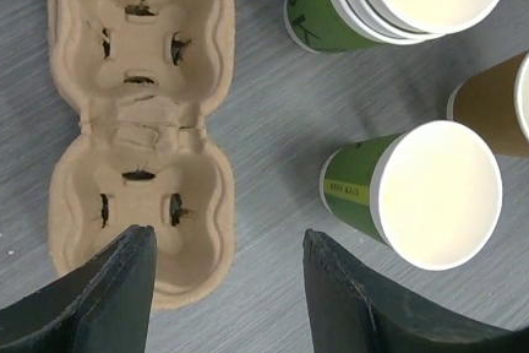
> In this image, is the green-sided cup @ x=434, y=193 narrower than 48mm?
no
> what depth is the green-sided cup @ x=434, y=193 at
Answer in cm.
28.5cm
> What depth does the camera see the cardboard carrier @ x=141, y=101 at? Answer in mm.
268mm
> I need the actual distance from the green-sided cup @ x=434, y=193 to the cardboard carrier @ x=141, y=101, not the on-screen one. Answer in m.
0.179m
